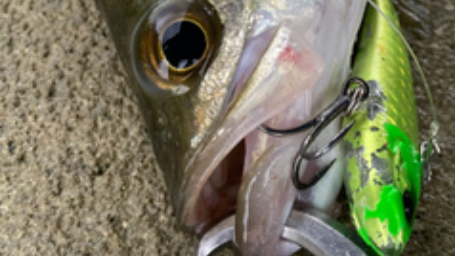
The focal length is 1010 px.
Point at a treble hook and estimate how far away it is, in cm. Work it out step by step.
Pixel: (320, 125)
Endpoints: (293, 182), (362, 79)
Span in pixels = sqrt((362 - 293)^2 + (182 - 79)^2) = 124 px
Physical span: about 2.5 cm
Distance from the camera = focal length * physical span / span in pixels = 1010 * 2.5 / 124 = 20.4 cm
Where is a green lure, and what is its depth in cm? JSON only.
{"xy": [383, 136], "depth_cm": 20.8}
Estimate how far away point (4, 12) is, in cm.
25.4
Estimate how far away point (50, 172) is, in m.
0.23
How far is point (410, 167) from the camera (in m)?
0.21
